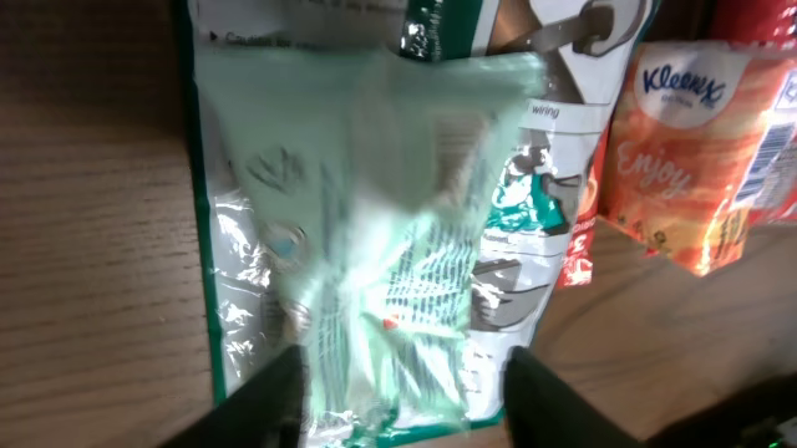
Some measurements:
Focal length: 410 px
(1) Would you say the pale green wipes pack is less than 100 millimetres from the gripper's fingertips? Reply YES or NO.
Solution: YES
